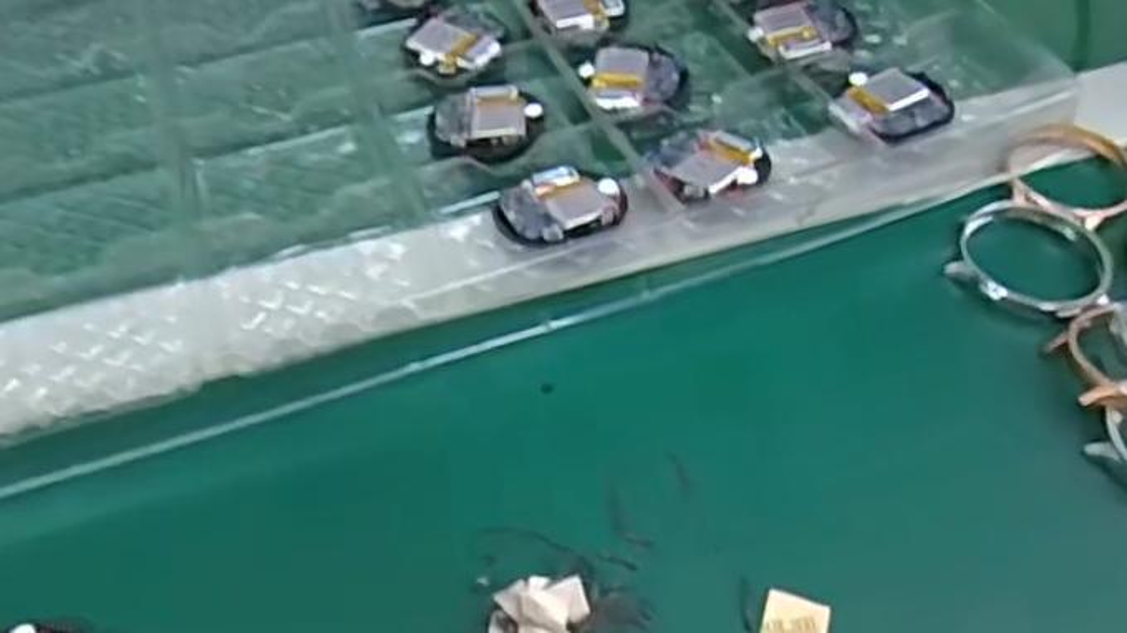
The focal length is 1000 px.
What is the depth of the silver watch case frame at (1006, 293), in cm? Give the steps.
Endpoints: (959, 233), (1110, 289)
True size ≈ 5.1 cm
Size in pixels = √((1110 - 959)² + (289 - 233)²) = 161 px
Distance = focal length · true size / size in pixels = 1000 · 5.1 / 161 = 31.7 cm
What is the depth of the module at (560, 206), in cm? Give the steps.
Endpoints: (496, 223), (621, 186)
True size ≈ 4.2 cm
Size in pixels = √((621 - 496)² + (223 - 186)²) = 130 px
Distance = focal length · true size / size in pixels = 1000 · 4.2 / 130 = 32.3 cm
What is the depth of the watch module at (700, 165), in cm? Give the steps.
Endpoints: (655, 175), (762, 145)
True size ≈ 3.7 cm
Size in pixels = √((762 - 655)² + (175 - 145)²) = 111 px
Distance = focal length · true size / size in pixels = 1000 · 3.7 / 111 = 33.3 cm
